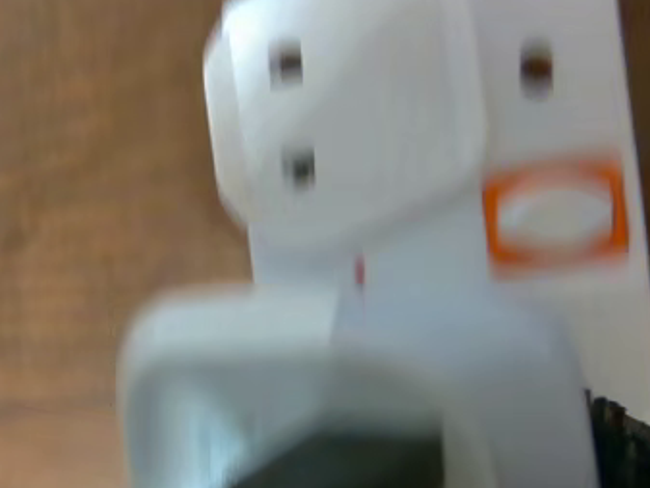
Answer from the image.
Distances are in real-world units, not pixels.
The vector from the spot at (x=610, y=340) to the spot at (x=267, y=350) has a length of 6 cm.
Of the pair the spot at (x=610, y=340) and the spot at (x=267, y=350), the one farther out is the spot at (x=610, y=340).
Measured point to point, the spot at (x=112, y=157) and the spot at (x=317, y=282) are 7 cm apart.
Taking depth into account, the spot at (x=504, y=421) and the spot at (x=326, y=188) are 5 cm apart.
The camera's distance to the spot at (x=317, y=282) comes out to 11 cm.
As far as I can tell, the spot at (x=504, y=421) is 8 cm from the camera.
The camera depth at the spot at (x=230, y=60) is 11 cm.
